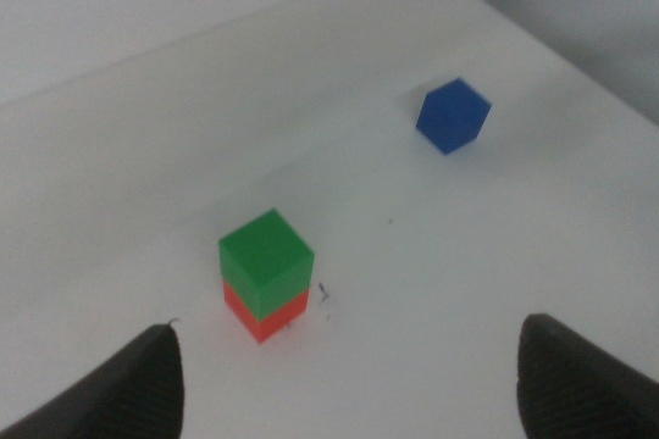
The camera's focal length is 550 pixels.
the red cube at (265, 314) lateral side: Left
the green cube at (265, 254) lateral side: Left
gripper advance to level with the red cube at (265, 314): 27.3 centimeters
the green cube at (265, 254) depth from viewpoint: 40.2 centimeters
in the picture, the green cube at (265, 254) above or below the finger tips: Above
